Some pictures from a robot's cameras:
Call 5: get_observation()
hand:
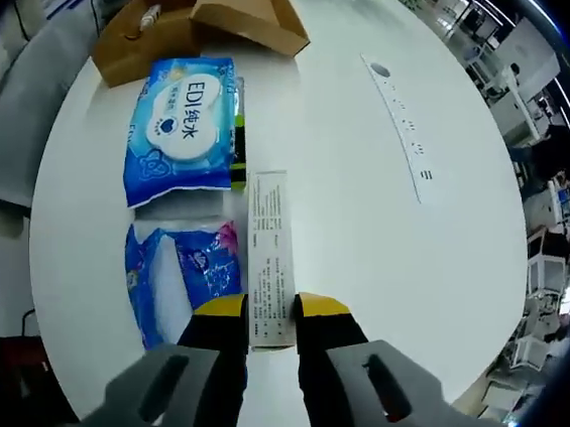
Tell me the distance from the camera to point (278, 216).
Point (278, 216) sits 13.5 cm from the camera.
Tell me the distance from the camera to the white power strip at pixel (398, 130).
The range from the camera to the white power strip at pixel (398, 130) is 26.5 cm.
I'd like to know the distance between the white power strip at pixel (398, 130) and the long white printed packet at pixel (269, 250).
Straight-line distance, the white power strip at pixel (398, 130) to the long white printed packet at pixel (269, 250): 26.8 cm.
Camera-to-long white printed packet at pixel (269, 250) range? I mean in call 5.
The image puts the long white printed packet at pixel (269, 250) at a depth of 12.7 cm.
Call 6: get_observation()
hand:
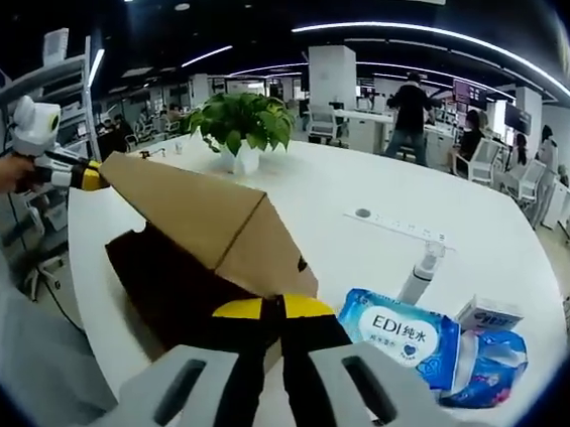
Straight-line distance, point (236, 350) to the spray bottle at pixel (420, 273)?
The actual distance between point (236, 350) and the spray bottle at pixel (420, 273) is close to 24.0 cm.
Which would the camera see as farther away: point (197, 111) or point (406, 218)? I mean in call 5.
Depth comparison of point (197, 111) and point (406, 218): the farther is point (406, 218).
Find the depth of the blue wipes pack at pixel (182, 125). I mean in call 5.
The estimated depth of the blue wipes pack at pixel (182, 125) from the camera is 16.7 cm.
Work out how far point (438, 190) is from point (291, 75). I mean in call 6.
The 3D distance between point (438, 190) and point (291, 75) comes to 612.7 cm.
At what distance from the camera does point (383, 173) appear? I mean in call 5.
In camera coordinates, point (383, 173) has a depth of 24.1 cm.
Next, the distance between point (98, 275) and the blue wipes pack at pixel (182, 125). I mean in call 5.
Going straight from point (98, 275) to the blue wipes pack at pixel (182, 125) covers 18.5 cm.
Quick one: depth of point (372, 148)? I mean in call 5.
Point (372, 148) is at a depth of 24.6 cm.
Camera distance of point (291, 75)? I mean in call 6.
The camera is separated from point (291, 75) by 528.5 cm.
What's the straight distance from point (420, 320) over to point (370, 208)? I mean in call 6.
Point (420, 320) and point (370, 208) sit about 35.4 cm from each other.
